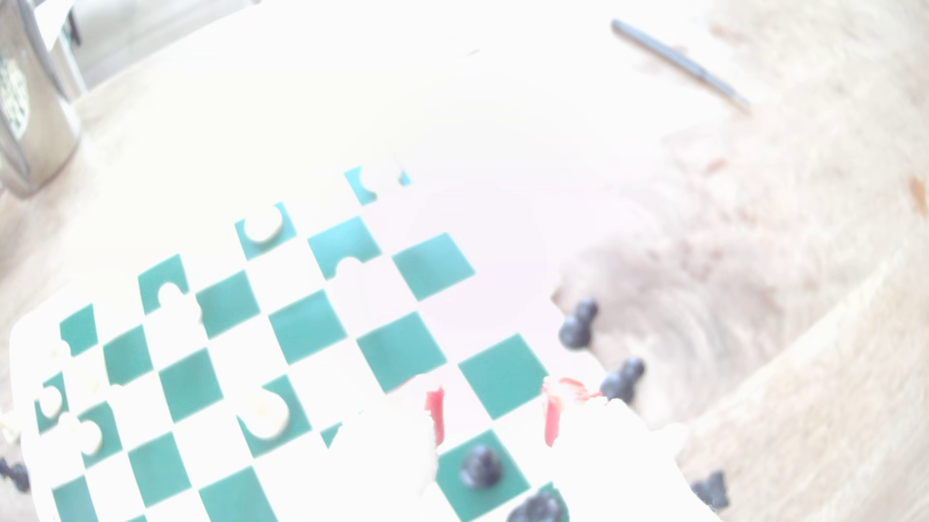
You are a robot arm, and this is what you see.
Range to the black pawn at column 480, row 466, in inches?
9.4 inches.
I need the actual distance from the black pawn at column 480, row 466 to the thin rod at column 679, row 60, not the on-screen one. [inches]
11.8 inches.
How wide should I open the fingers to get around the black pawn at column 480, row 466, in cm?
1.8 centimeters.
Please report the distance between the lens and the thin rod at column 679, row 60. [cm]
37.4 centimeters.
